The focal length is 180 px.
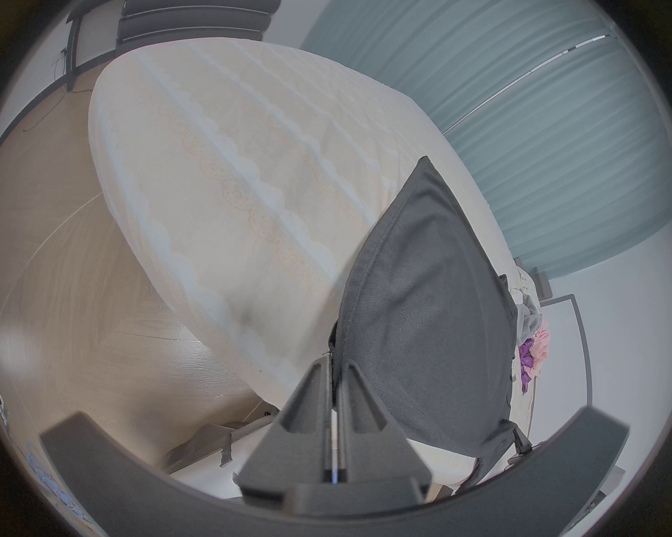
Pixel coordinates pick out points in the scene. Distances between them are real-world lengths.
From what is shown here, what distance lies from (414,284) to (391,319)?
0.159 feet

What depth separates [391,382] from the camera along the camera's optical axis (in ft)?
0.411

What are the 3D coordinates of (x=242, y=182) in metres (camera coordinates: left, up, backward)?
(0.065, 0.059, -0.112)

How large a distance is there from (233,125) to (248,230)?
0.334ft

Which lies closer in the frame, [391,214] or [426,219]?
[391,214]

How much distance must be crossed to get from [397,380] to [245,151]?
0.217 metres

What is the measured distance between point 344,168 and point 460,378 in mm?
278

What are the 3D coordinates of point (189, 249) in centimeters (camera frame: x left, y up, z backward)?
(8.5, 1.1, -9.0)

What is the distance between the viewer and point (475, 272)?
27.8 cm

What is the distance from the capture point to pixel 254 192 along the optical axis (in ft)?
0.378

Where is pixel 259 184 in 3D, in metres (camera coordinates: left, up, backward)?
(0.055, 0.060, -0.119)

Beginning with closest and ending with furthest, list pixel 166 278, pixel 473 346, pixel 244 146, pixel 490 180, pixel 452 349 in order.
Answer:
1. pixel 166 278
2. pixel 244 146
3. pixel 452 349
4. pixel 473 346
5. pixel 490 180

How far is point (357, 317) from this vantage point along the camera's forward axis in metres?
0.125

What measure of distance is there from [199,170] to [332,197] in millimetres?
106

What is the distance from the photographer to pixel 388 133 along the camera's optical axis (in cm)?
29.5

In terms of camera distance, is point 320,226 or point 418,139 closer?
point 320,226

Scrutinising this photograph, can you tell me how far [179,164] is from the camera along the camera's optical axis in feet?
0.296

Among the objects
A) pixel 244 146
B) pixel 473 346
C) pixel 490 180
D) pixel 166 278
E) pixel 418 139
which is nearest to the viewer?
pixel 166 278

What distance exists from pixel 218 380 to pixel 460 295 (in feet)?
1.801

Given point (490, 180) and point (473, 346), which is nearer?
point (473, 346)

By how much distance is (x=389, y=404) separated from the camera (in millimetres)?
118

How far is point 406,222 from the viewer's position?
0.193 metres

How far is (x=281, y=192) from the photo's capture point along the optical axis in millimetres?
127
